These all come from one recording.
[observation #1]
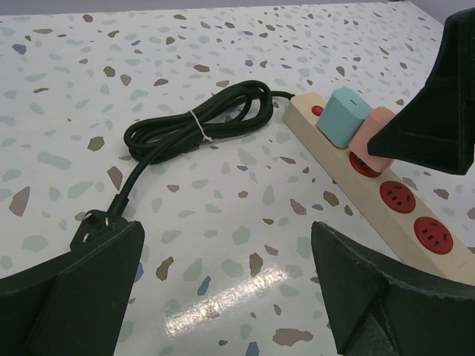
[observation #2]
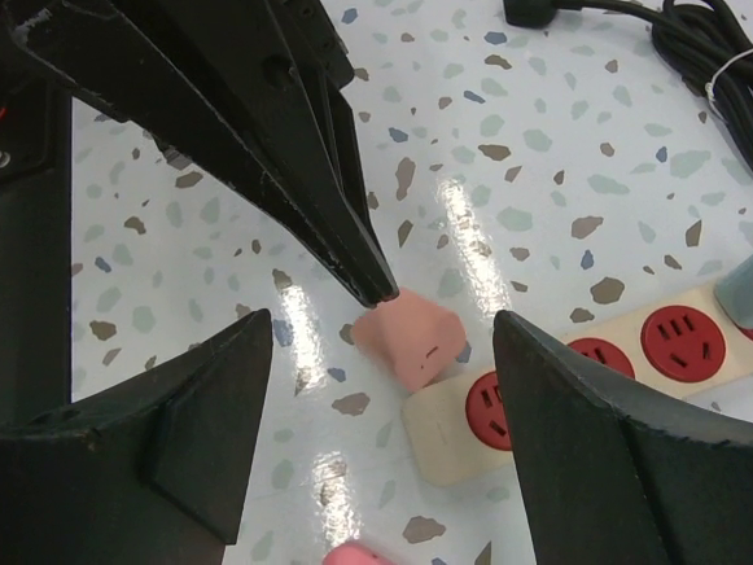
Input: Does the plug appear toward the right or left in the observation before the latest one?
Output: Left.
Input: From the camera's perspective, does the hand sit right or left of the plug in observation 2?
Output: Left.
